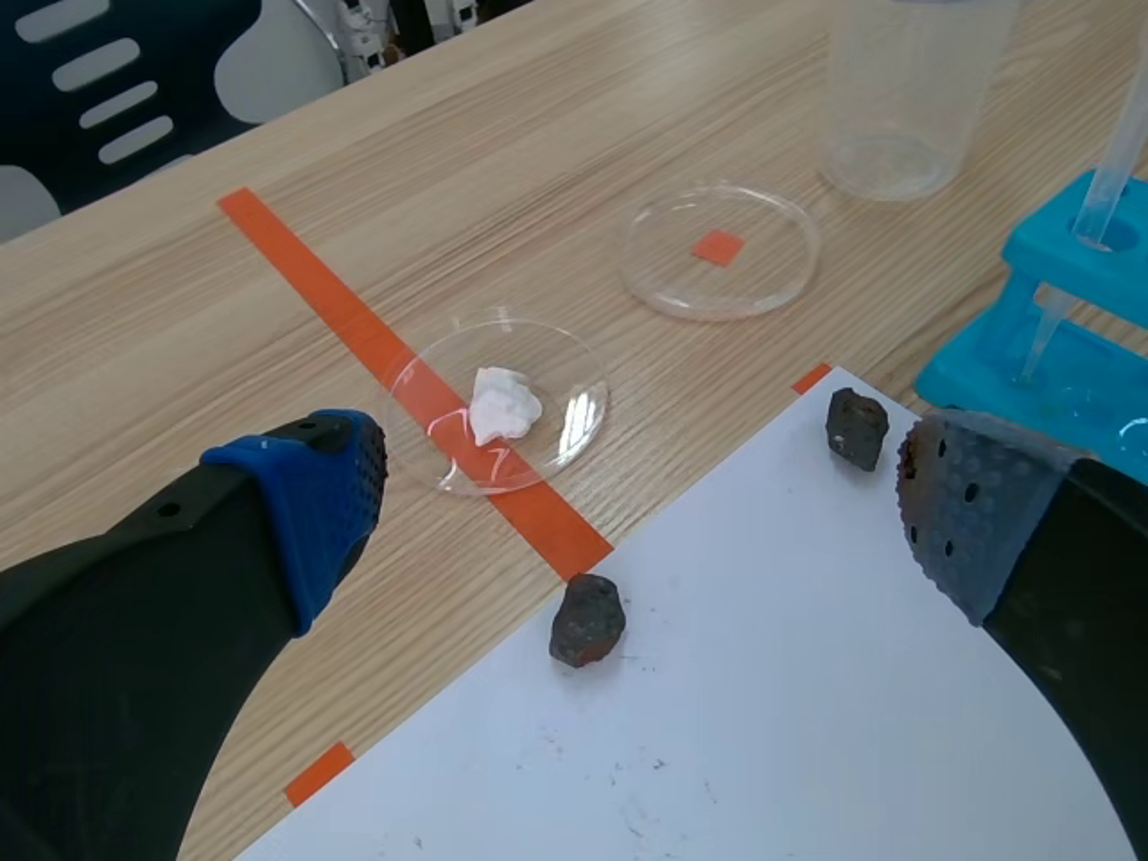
### For the blue tube rack at (1086, 393) and the white paper at (795, 704), whose distance to the camera is larger?
Options: the blue tube rack | the white paper
the blue tube rack

### Which is further off, the rough dark brown mineral at (587, 626) or the petri dish at (723, 250)?
Options: the rough dark brown mineral | the petri dish
the petri dish

### Looking at the picture, what's the actual width of the rough dark brown mineral at (587, 626)?
Options: 19 millimetres | 30 millimetres
19 millimetres

